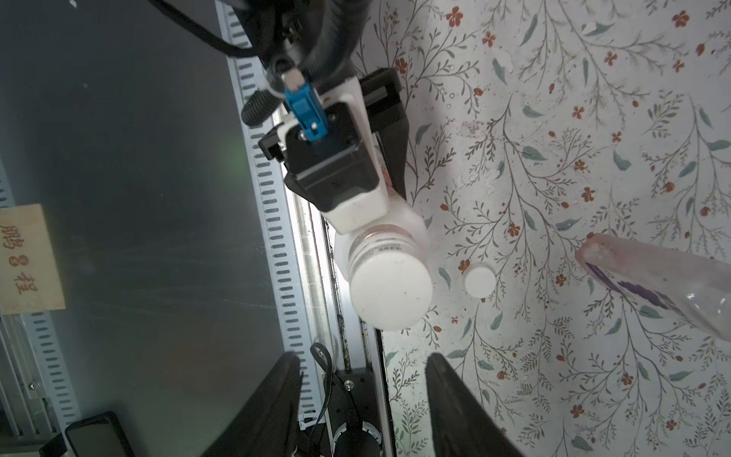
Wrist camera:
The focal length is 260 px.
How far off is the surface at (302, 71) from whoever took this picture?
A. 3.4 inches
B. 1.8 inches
A
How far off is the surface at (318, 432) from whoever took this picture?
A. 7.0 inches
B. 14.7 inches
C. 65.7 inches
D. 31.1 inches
B
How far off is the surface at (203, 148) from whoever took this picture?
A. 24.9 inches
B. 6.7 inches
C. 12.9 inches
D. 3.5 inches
C
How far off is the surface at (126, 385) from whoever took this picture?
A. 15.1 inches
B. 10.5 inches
A
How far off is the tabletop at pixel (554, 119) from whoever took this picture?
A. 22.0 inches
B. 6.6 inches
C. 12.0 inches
C
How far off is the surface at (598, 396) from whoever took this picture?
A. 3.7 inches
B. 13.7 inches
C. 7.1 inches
B
